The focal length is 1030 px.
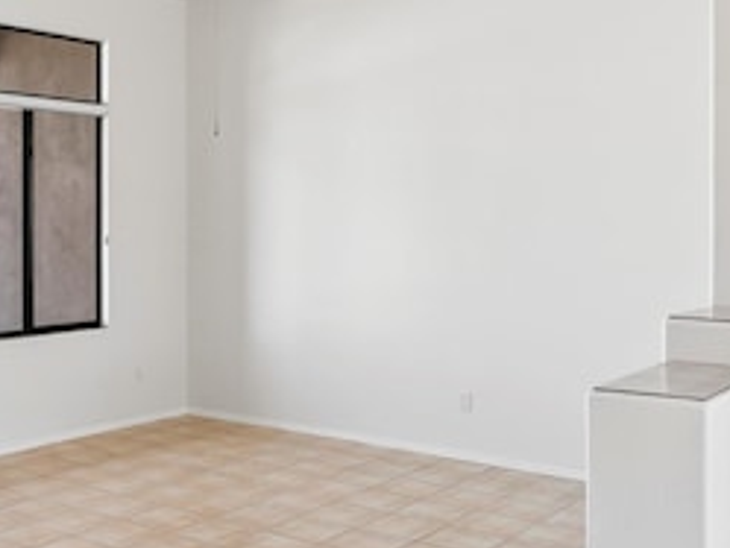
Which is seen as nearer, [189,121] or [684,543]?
[684,543]

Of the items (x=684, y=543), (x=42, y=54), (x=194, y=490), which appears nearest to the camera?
(x=684, y=543)

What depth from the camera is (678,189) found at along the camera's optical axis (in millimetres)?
5534

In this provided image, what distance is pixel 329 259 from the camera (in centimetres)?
668

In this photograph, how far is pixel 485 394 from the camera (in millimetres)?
6119

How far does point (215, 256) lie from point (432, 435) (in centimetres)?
202

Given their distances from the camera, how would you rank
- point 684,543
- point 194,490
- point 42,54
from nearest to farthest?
point 684,543, point 194,490, point 42,54

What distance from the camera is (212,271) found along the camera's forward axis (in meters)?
7.25

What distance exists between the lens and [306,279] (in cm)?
678

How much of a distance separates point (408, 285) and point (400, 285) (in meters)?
0.06

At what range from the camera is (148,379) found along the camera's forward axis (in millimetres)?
7099

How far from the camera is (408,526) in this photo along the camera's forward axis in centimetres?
486

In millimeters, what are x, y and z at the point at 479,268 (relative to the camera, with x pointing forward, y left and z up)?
(6115, -637, 39)

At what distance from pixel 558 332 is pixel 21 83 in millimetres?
3528

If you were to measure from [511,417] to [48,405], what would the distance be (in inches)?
111

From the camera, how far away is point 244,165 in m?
7.05

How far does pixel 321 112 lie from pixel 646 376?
3.83 meters

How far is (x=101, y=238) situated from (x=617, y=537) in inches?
181

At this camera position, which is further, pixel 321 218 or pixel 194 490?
pixel 321 218

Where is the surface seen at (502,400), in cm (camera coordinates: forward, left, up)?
(606, -76, -71)

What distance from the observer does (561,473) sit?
5.88 meters

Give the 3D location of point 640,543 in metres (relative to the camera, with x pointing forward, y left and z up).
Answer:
(2.96, -0.73, -0.73)
